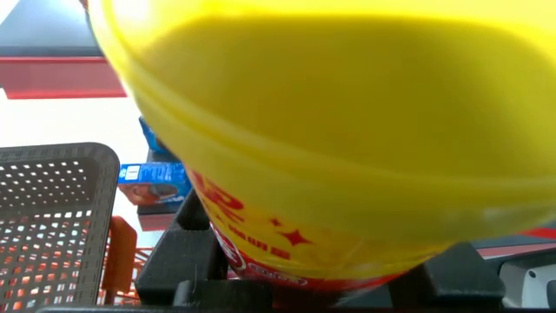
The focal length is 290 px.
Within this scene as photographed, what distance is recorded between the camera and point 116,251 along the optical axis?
0.292 meters

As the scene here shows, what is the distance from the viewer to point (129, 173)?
0.491m

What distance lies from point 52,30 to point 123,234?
21.2 cm

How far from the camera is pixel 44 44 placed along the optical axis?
258 millimetres

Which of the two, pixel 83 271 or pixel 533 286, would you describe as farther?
pixel 533 286

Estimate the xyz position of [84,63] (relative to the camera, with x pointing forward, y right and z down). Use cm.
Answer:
(25.6, -17.6, -8.8)

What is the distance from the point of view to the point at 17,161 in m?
0.249

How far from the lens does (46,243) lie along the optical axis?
276 millimetres

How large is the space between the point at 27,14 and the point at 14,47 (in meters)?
0.054

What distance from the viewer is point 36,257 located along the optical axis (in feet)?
0.888

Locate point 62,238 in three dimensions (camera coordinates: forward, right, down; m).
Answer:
(0.279, -0.214, 0.078)

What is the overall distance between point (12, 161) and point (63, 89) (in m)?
0.077

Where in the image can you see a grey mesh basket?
[52,209]

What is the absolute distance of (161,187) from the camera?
0.504 metres

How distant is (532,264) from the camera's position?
0.323 metres

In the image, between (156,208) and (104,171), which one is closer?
(104,171)

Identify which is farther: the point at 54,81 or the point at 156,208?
the point at 156,208
